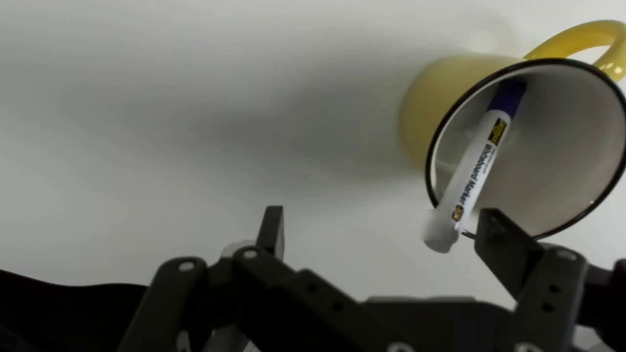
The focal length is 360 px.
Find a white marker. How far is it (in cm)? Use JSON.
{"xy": [459, 198], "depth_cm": 17.1}
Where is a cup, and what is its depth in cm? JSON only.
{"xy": [557, 170], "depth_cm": 18.7}
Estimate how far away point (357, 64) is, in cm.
23.8
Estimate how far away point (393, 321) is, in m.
0.088
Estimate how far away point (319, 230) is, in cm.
29.7
